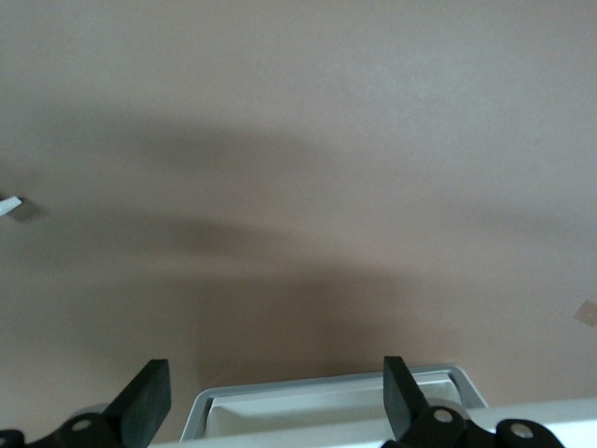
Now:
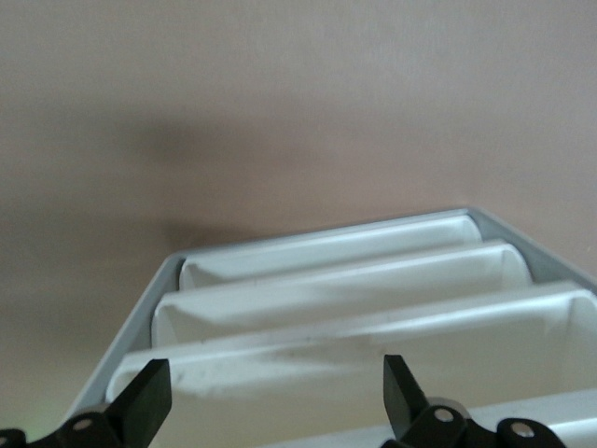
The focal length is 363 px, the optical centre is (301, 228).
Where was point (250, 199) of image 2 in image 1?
[268, 353]
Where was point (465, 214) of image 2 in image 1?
[449, 376]
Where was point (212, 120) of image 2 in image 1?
[242, 297]
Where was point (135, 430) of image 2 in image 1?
on the gripper
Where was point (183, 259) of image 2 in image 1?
[211, 398]
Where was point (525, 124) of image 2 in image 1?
[498, 307]
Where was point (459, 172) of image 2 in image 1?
[443, 340]
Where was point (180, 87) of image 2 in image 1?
[220, 273]
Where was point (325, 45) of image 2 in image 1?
[335, 248]
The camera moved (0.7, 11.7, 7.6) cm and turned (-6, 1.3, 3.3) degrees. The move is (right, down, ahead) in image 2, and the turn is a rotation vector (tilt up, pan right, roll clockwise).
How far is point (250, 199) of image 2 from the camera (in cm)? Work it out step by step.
Same point in image 1: (268, 353)
Lens distortion: small
Without the rotation = (268, 353) rotated by (6, -1.3, -3.3) degrees = (267, 314)
Disparity in y = 314 − 199 = 115 px
Pixels from centre = 314 − 228 = 86 px
Depth = (focal length × move down − pixels from centre × move ahead) ÷ disparity = (363 × 11.7 − 86 × 7.6) ÷ 115 = (4247.1 − 653.6) ÷ 115 = 3593.5 ÷ 115 = 31.2 cm
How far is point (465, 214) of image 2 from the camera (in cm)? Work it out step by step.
Same point in image 1: (449, 376)
Lens distortion: small
Without the rotation = (449, 376) rotated by (6, -1.3, -3.3) degrees = (441, 324)
Disparity in y = 324 − 214 = 110 px
Pixels from centre = 324 − 228 = 96 px
Depth = (focal length × move down − pixels from centre × move ahead) ÷ disparity = (363 × 11.7 − 96 × 7.6) ÷ 110 = (4247.1 − 729.6) ÷ 110 = 3517.5 ÷ 110 = 32.0 cm
